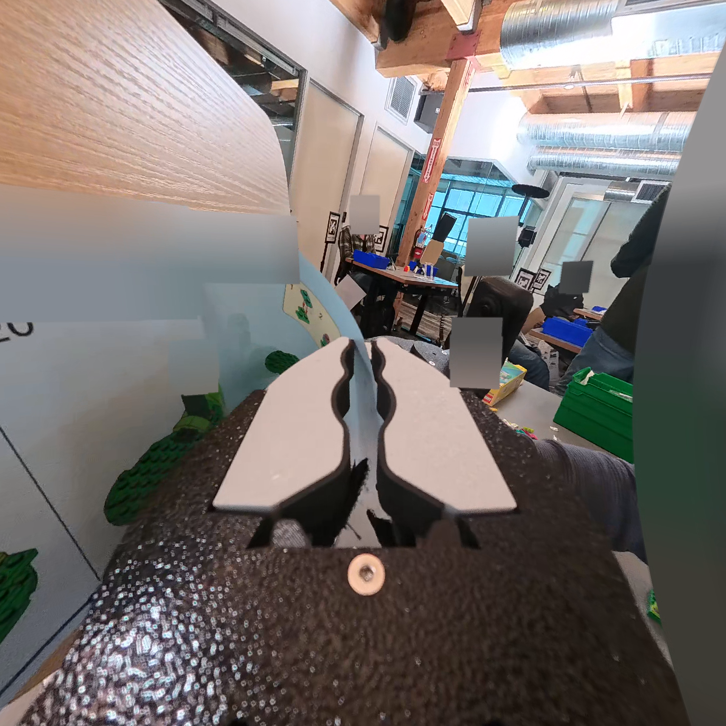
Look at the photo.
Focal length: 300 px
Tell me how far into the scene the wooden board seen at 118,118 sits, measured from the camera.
The depth of the wooden board seen at 118,118 is 11.6 centimetres.
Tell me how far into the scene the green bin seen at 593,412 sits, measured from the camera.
The depth of the green bin seen at 593,412 is 71.7 centimetres.
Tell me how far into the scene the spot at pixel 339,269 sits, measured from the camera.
The depth of the spot at pixel 339,269 is 350.4 centimetres.
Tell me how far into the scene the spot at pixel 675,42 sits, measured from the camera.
The depth of the spot at pixel 675,42 is 194.8 centimetres.
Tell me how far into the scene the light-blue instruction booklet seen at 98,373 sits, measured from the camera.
The depth of the light-blue instruction booklet seen at 98,373 is 9.7 centimetres.
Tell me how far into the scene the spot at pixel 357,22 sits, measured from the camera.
The depth of the spot at pixel 357,22 is 342.8 centimetres.
